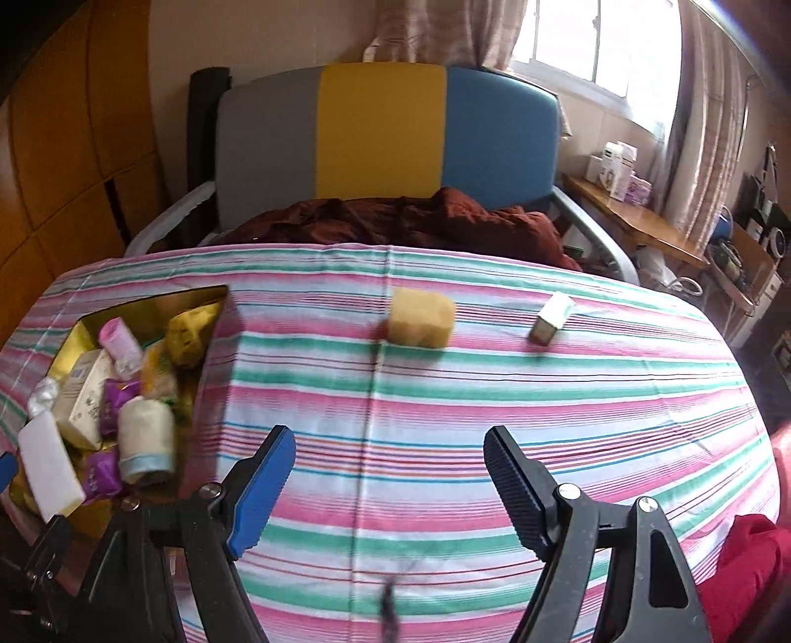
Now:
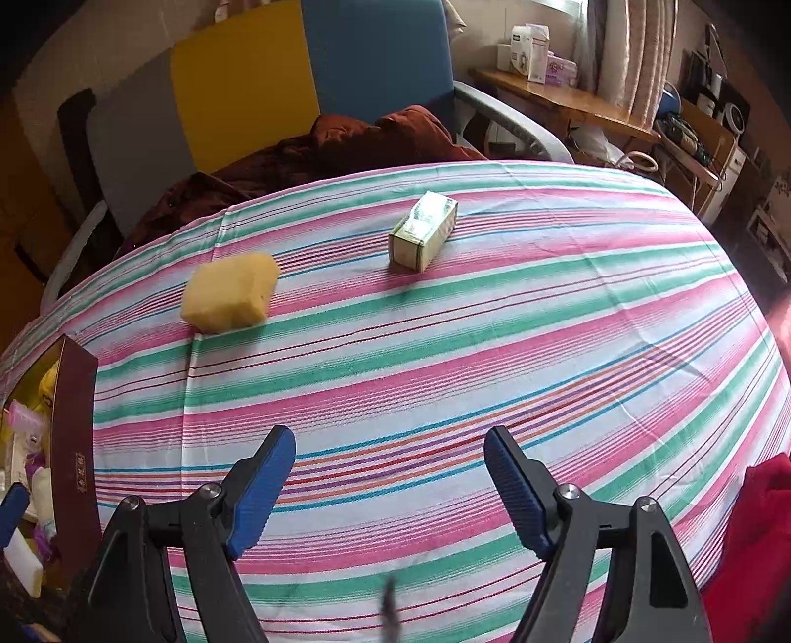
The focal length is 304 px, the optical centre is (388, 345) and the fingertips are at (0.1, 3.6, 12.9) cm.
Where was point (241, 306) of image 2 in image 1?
[439, 331]
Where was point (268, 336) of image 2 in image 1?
[447, 359]
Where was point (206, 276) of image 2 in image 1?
[408, 298]
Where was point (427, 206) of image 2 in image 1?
[557, 302]
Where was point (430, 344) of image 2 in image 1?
[554, 393]
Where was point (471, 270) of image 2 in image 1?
[576, 353]
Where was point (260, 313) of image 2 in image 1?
[444, 341]
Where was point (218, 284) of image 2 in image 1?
[421, 308]
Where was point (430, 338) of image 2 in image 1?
[553, 390]
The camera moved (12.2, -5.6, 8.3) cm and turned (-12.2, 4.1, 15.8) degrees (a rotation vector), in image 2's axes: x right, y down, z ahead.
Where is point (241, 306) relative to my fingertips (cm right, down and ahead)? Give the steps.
Same point in image 1: (439, 331)
Lens distortion: too large to triangulate
Depth by eye ≈ 19.9 cm
Right of the camera ≈ -10.6 cm
Down from the camera ≈ -2.8 cm
From the fingertips = (right, down, depth) − fingertips = (-10.6, -2.8, 19.9) − (0.1, 3.6, 12.9) = (-10.7, -6.4, 7.0) cm
Between the fingers? no
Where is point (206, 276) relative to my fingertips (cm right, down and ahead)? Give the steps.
Same point in image 1: (408, 298)
Lens distortion: too large to triangulate
Depth by eye ≈ 20.6 cm
Right of the camera ≈ -14.5 cm
Down from the camera ≈ -5.5 cm
From the fingertips = (right, down, depth) − fingertips = (-14.5, -5.5, 20.6) − (0.1, 3.6, 12.9) = (-14.6, -9.1, 7.7) cm
Between the fingers? no
